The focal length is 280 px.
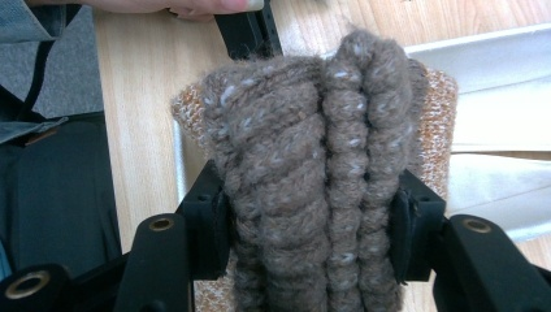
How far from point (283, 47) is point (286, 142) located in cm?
21.4

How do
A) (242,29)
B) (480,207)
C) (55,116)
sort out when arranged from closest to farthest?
1. (242,29)
2. (480,207)
3. (55,116)

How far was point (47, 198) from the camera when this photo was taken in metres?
0.288

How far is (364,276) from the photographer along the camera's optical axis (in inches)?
3.14

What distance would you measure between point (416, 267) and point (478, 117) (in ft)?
0.756

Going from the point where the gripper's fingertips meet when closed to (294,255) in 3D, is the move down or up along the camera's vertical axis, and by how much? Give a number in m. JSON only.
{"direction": "down", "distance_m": 0.020}

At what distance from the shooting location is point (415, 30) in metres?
0.273

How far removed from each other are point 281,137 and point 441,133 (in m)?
0.071

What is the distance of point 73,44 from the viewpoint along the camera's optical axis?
0.888 meters

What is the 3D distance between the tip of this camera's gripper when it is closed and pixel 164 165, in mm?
154

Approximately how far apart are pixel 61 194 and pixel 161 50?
7.32 inches

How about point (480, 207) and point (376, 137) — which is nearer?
point (376, 137)

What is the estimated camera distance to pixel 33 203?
0.284 metres

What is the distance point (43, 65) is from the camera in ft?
1.143

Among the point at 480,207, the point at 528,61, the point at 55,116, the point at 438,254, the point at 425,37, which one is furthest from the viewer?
the point at 55,116

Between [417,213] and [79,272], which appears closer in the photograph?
[417,213]

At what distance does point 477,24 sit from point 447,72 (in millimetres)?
140

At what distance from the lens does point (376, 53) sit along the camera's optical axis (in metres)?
0.073

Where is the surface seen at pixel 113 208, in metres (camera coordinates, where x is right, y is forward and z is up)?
(-0.167, 0.292, -0.055)

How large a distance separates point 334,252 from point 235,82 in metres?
0.054

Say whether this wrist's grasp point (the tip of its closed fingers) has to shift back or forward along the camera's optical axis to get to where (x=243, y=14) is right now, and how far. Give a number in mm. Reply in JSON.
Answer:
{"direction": "forward", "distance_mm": 70}

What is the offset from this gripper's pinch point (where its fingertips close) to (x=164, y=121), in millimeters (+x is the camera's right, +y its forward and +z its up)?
(-102, 125, 35)

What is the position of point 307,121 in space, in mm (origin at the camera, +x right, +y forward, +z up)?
(9, 75, 9)

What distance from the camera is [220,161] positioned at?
80mm

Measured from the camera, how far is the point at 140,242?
0.061m

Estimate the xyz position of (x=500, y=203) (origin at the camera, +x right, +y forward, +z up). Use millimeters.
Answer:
(186, 231, -39)

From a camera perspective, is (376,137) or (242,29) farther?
(242,29)
